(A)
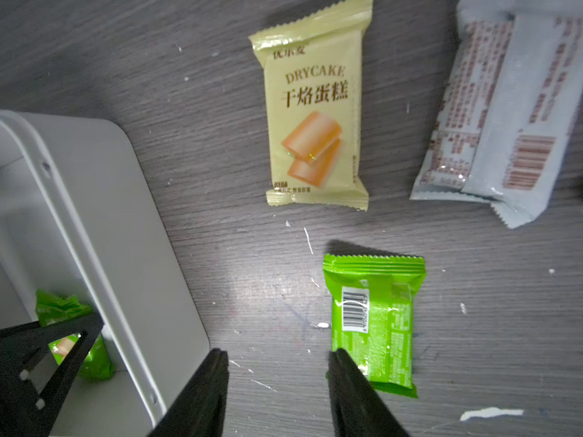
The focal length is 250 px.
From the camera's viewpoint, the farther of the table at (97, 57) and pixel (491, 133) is the table at (97, 57).
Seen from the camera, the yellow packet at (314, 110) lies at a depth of 11.7 cm.
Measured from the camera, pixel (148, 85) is 14.6 cm away.
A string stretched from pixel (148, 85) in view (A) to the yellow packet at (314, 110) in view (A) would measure 10.5 cm.
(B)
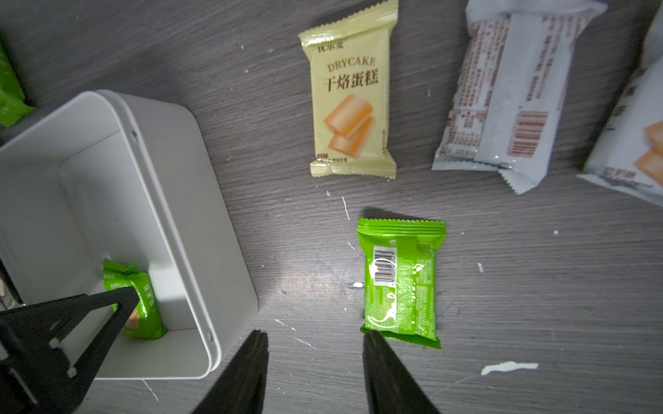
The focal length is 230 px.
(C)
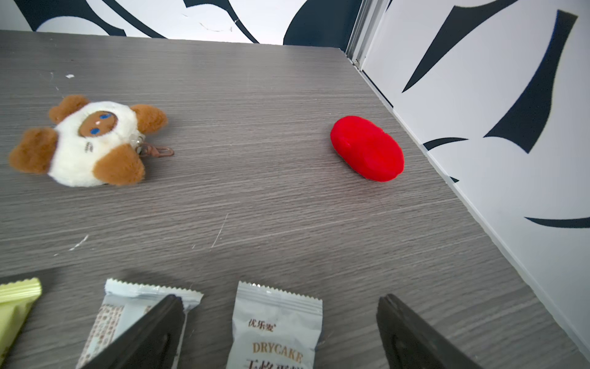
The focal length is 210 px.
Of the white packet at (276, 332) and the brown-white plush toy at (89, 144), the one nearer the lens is the white packet.
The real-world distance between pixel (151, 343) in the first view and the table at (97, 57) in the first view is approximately 16.4 cm.
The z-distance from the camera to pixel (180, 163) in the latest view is 19.3 cm.
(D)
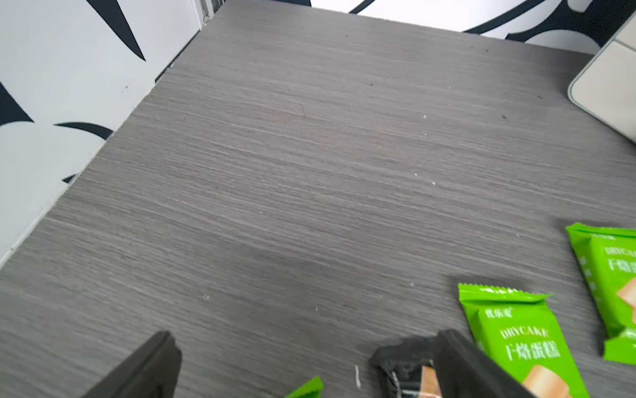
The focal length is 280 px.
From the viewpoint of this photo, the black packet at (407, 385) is 14.6 cm away.
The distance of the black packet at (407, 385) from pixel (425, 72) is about 29.6 cm.
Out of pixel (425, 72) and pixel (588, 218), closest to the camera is pixel (588, 218).
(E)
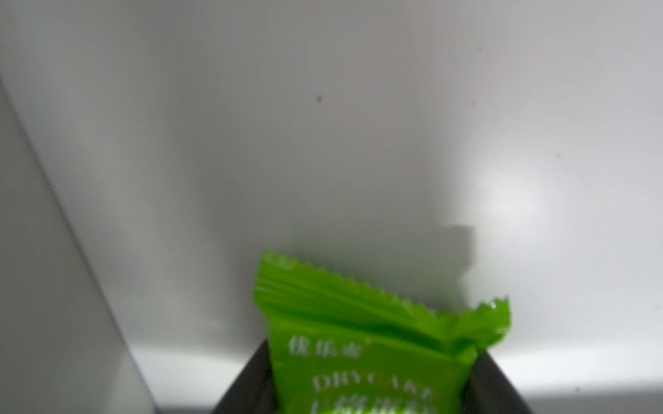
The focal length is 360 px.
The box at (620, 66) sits 5.7 cm from the camera.
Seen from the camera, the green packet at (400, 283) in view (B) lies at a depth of 15.3 cm.
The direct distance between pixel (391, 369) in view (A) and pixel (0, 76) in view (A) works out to 32.1 cm.
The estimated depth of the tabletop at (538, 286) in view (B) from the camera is 14.4 cm.
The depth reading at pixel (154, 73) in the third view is 28.0 cm.
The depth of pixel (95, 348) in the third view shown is 10.4 cm.
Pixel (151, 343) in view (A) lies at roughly 13.3 cm from the camera.
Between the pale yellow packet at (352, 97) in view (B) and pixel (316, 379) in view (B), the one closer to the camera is the pale yellow packet at (352, 97) in view (B).
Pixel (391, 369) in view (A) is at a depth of 14.6 cm.
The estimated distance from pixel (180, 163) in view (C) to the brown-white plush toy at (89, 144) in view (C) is 6.2 cm.
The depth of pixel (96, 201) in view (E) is 7.7 cm.
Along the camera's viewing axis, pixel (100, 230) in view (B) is 23.2 cm out.
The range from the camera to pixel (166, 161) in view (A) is 15.7 cm.
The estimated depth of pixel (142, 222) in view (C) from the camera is 15.6 cm.
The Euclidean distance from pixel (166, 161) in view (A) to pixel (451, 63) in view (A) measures 16.3 cm.
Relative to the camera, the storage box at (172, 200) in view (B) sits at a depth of 13.7 cm.
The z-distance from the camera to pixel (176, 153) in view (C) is 19.8 cm.
